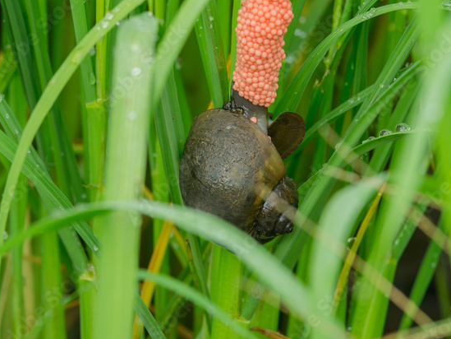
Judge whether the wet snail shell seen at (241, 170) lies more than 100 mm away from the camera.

yes

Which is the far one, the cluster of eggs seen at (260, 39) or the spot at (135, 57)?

the cluster of eggs seen at (260, 39)

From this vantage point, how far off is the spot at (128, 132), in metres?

roughly 0.175 m

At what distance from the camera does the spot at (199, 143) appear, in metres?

roughly 0.237 m

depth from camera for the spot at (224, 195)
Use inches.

roughly 9.1 in

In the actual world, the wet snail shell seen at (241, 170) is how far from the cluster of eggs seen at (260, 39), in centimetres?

roughly 4.2 cm

